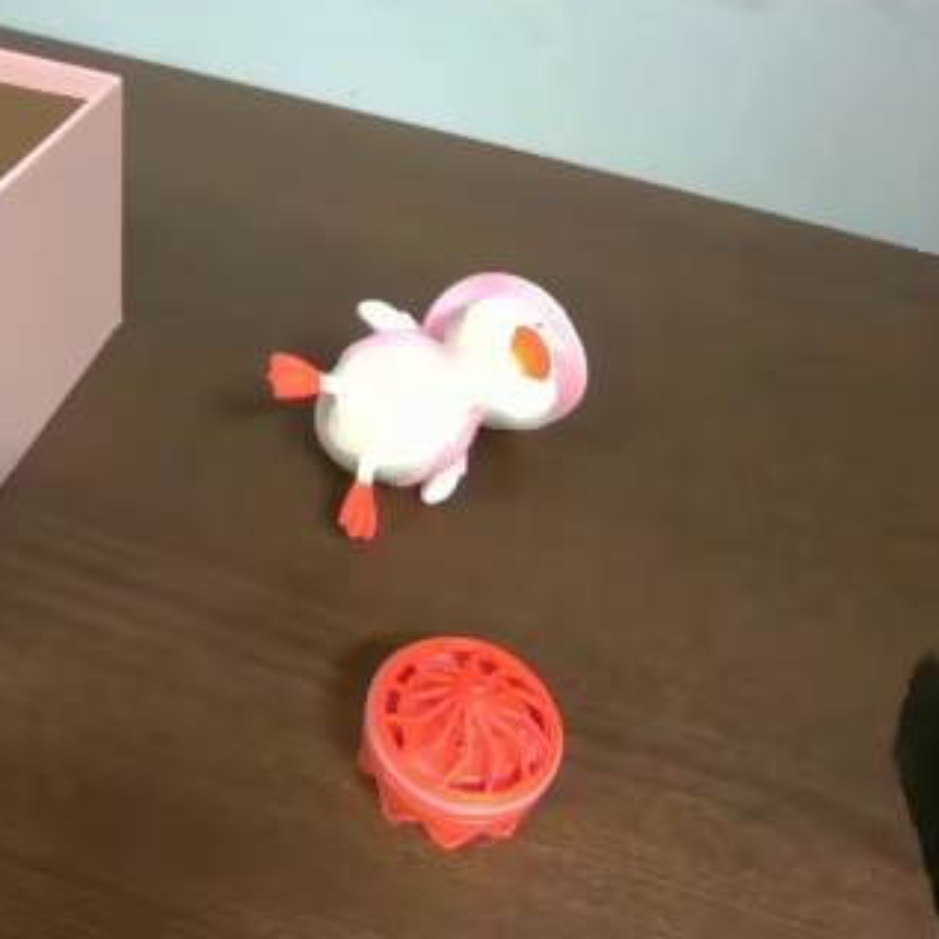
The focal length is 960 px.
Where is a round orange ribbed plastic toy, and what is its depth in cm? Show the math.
Pixel: (457, 715)
Opposite edges: (368, 698), (548, 783)
Apparent size = sqrt((548 - 368)**2 + (783 - 698)**2) = 199 px
Real size ~ 4.9 cm
Depth = focal length * real size / apparent size = 960 * 4.9 / 199 = 23.6 cm
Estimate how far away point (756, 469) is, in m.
0.387
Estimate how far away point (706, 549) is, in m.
0.347
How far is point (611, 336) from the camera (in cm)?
44.9
